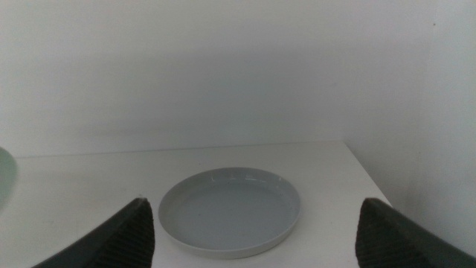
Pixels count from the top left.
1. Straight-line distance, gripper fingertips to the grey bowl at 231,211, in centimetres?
I'd put it at 34.6 cm.
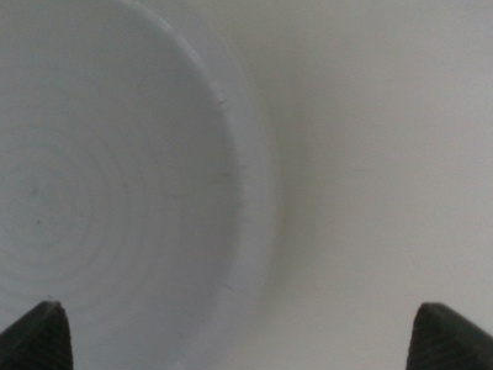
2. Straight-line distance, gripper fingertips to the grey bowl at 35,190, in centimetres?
I'd put it at 13.6 cm.
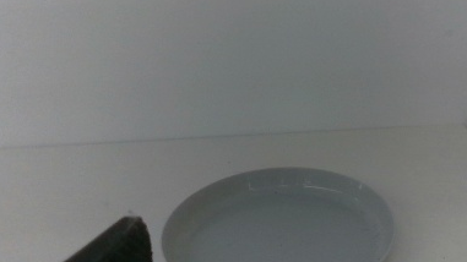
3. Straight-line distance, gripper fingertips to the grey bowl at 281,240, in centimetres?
I'd put it at 34.5 cm.
